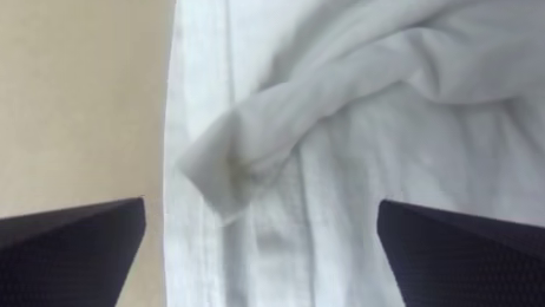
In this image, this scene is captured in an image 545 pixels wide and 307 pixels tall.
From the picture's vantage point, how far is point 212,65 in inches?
6.77

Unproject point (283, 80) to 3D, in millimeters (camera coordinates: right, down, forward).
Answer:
(5, -31, 173)

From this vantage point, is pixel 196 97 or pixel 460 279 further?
pixel 196 97

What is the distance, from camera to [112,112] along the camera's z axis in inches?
6.25

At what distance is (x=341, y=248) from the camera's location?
157 mm

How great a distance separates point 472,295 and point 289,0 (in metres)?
0.15

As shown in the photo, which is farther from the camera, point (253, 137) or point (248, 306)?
point (253, 137)

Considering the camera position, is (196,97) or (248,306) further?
(196,97)

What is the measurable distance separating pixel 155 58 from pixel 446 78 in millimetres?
136

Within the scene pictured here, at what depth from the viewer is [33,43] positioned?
0.16 metres

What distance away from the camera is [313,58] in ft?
0.58

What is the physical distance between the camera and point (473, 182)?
6.92 inches

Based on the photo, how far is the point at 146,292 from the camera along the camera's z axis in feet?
0.46

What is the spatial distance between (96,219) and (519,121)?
0.678 ft

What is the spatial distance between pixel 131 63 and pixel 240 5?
5.8cm

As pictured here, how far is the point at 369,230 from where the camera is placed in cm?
16.1

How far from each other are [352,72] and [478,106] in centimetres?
7.4

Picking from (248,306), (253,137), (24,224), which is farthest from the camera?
(253,137)

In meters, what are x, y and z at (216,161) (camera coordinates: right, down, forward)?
(-0.022, 0.003, 0.159)

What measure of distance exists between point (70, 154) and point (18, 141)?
0.03m

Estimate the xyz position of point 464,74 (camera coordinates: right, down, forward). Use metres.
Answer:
(0.095, -0.037, 0.183)

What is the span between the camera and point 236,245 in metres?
0.15

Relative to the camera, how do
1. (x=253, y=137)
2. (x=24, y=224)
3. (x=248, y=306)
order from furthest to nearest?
(x=253, y=137), (x=248, y=306), (x=24, y=224)
